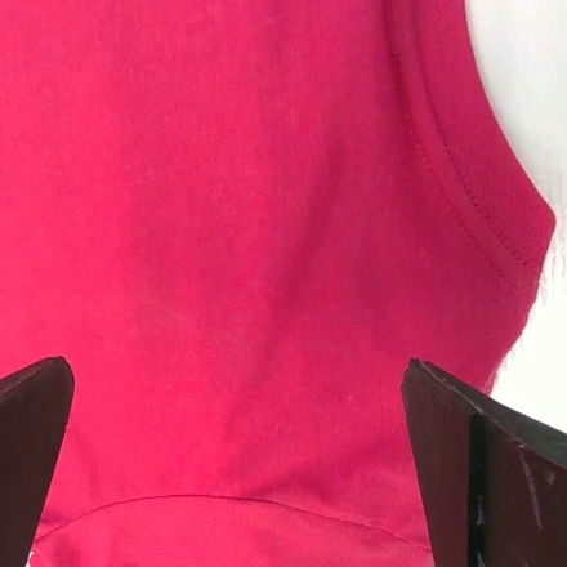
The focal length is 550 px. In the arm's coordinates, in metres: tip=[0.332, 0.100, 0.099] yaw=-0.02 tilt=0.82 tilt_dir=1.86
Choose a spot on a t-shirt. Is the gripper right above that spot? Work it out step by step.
T-shirt: pixel (195, 193)
Going straight down, the gripper lands at: (302, 328)
Offset right in the picture ≈ -0.047 m
Offset up in the picture ≈ 0.056 m
Picture right, in the arm's axes = (cos(yaw), sin(yaw)) = (cos(-0.02), sin(-0.02)) = (1.000, -0.020)
Picture up, in the arm's axes = (-sin(yaw), cos(yaw)) = (0.020, 1.000)
Move = offset right · picture right + offset up · picture up = -0.047 · (1.000, -0.020) + 0.056 · (0.020, 1.000) = (-0.046, 0.057) m
New position = tip + move = (0.332, 0.100) + (-0.046, 0.057) = (0.286, 0.157) m
Distance to move = √((-0.046)² + 0.057²) = 0.073 m
Lined up (within 0.02 m)? 0.073 ≥ 0.02, so no
